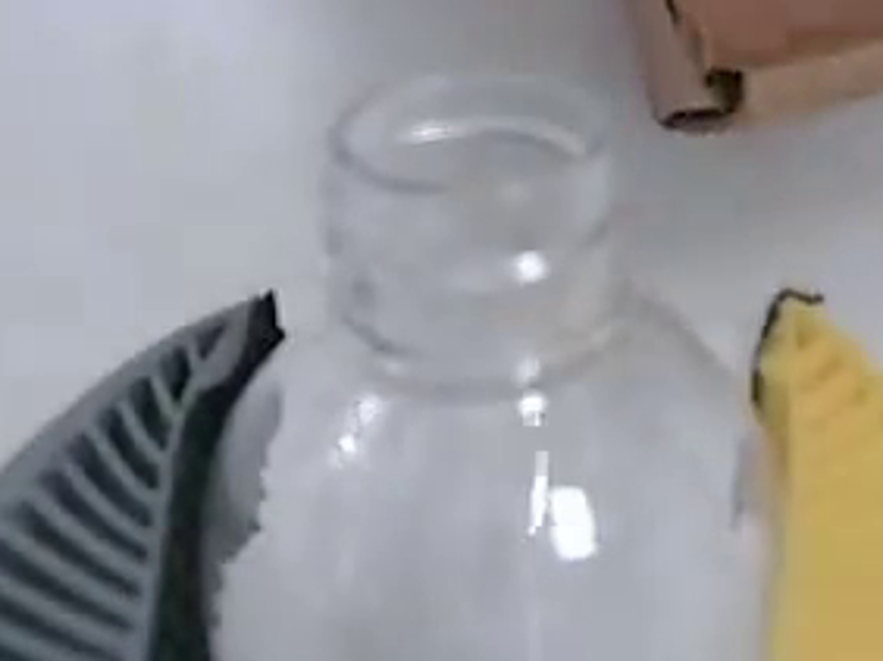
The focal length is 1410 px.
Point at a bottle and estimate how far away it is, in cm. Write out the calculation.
Position in the image: (486, 618)
Opposite edges: (220, 477), (765, 477)
Size in the image = 765 - 220 = 545 px
True size ~ 5.1 cm
Distance = focal length * true size / size in the image = 1410 * 5.1 / 545 = 13.2 cm
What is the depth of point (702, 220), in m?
0.178
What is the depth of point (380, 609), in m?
0.122
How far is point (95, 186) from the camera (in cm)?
18.2
